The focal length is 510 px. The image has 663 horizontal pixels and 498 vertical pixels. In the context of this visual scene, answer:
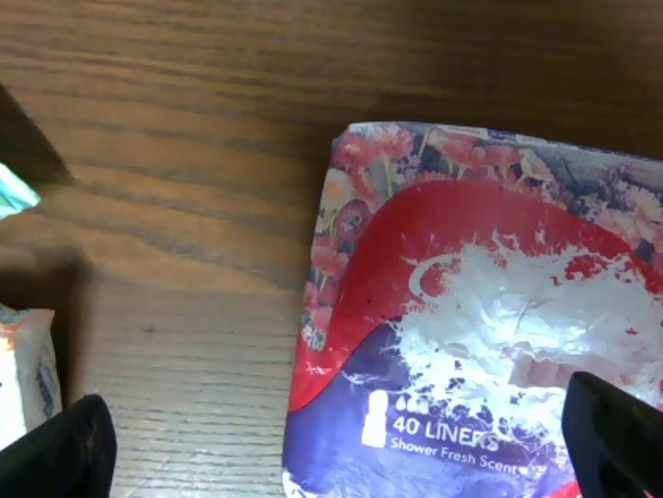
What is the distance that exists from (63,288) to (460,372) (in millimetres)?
153

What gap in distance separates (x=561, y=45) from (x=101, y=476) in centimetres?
22.3

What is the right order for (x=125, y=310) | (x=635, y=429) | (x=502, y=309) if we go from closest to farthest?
(x=635, y=429) → (x=502, y=309) → (x=125, y=310)

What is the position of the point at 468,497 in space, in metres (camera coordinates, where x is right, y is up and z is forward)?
(0.039, -0.070, 0.146)

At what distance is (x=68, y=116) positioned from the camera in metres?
0.20

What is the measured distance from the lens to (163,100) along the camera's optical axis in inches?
8.09

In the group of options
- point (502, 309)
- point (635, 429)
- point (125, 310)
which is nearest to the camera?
point (635, 429)

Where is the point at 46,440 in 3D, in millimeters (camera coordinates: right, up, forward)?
(-43, -29, 76)

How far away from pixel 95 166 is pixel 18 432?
0.330 ft

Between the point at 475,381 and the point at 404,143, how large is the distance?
0.237 feet

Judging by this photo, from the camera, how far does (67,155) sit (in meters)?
0.20

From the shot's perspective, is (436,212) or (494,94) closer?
(436,212)

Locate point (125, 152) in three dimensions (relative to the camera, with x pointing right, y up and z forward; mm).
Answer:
(-83, 39, 204)

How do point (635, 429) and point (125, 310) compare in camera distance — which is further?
point (125, 310)

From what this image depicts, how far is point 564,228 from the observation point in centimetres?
14.9

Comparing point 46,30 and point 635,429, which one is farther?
point 46,30

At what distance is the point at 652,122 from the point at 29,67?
0.26 m

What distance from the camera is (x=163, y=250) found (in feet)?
0.66

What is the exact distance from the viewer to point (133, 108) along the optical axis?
0.20 m

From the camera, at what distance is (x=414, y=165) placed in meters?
0.15

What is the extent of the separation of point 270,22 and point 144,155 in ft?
0.25

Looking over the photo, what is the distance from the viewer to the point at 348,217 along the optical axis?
0.15m

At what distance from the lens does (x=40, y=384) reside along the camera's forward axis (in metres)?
0.18
